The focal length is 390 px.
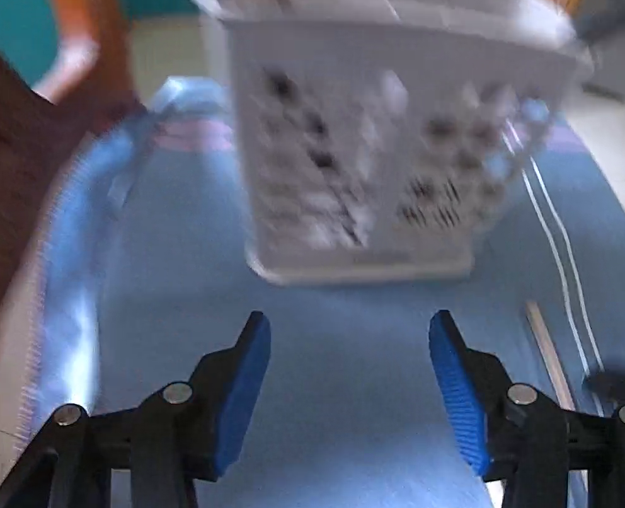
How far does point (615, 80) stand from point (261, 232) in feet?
6.123

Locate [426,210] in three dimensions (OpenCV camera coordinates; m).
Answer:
(0.054, -0.021, 0.179)

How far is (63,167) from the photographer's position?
191 millimetres

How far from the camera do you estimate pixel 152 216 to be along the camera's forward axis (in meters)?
0.230

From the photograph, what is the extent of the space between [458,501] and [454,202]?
0.494ft

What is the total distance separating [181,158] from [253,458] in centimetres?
19.7

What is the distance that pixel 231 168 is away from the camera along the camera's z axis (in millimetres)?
256

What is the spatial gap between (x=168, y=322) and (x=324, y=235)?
0.096 meters

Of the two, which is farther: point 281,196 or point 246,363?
point 281,196

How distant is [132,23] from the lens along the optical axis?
1.187m

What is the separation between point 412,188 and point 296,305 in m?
0.090

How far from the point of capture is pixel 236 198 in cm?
24.4

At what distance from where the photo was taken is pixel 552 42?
0.322 feet

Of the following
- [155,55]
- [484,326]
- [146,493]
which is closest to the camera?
[146,493]

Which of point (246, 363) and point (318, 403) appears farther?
point (318, 403)

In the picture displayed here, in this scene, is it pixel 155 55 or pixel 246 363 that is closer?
pixel 246 363

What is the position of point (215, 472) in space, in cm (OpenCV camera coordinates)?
(-2.0, 4.4, 6.8)

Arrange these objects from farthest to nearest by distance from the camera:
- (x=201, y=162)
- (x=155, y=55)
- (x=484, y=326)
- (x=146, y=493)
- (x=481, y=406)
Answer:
1. (x=155, y=55)
2. (x=201, y=162)
3. (x=484, y=326)
4. (x=481, y=406)
5. (x=146, y=493)

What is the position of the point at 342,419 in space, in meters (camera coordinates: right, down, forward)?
(0.013, 0.082, 0.178)

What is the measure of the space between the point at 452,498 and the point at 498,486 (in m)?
0.026

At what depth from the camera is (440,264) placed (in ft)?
0.730

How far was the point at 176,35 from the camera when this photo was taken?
1177mm

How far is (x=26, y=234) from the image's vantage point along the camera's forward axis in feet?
0.544
